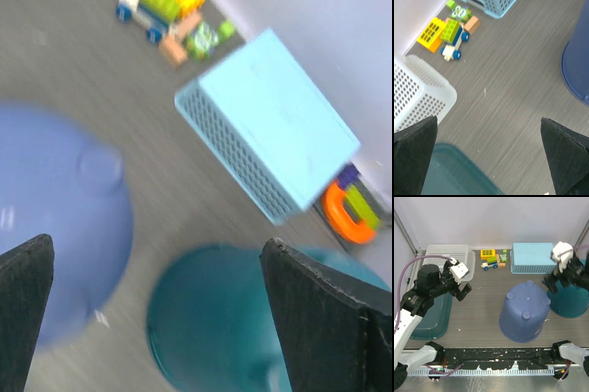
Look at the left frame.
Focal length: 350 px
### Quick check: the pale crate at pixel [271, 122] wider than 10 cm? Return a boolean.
true

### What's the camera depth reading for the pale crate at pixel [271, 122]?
55.3 cm

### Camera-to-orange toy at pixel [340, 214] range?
63.9 cm

